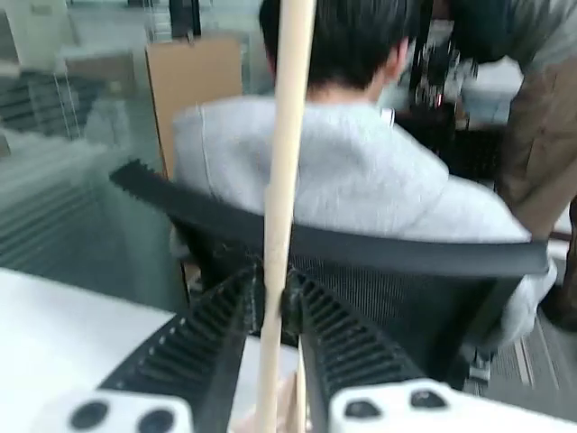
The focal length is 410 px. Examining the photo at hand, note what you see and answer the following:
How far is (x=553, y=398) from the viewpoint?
121.2 cm

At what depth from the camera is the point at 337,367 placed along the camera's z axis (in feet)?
0.295

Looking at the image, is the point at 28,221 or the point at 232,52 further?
the point at 232,52

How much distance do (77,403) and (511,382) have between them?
143.8 cm

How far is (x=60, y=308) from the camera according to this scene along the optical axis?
1.770ft

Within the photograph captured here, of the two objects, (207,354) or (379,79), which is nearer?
(207,354)

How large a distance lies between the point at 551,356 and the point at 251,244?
4.490 feet

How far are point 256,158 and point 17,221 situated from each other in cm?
54.6

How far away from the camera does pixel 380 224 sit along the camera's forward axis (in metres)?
0.439

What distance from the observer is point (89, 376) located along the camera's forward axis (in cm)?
44.3

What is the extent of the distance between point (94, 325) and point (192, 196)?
0.222 m

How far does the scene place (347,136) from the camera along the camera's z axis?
43.4 cm

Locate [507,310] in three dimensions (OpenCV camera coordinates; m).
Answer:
(0.248, 0.111, 0.481)

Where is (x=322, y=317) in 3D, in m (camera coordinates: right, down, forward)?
(0.007, 0.026, 0.106)

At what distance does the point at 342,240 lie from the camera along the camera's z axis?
14.99 inches

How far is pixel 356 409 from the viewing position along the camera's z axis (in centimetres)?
7.4

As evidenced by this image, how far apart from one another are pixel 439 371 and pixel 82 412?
0.605 metres

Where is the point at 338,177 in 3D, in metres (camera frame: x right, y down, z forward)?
(0.045, -0.043, 0.439)

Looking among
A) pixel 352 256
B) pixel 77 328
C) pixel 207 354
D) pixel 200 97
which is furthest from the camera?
pixel 200 97

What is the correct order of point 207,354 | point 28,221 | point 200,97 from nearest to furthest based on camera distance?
point 207,354
point 28,221
point 200,97

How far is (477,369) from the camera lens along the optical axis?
604mm

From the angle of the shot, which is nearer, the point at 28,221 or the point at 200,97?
the point at 28,221

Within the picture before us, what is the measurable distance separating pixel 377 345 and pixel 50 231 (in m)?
0.872
